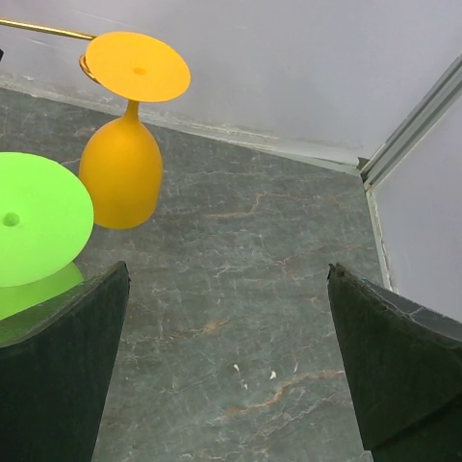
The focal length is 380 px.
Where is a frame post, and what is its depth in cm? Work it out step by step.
Location: (434, 101)
Edges: (439, 80), (457, 97)
Apparent size = sqrt((457 - 439)^2 + (97 - 80)^2) = 25 px
Physical size ≈ 3.8 cm
Depth = focal length * physical size / apparent size = 380 * 3.8 / 25 = 57.8 cm
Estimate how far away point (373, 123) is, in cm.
65.5
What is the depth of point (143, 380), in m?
0.416
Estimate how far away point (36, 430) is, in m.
0.079
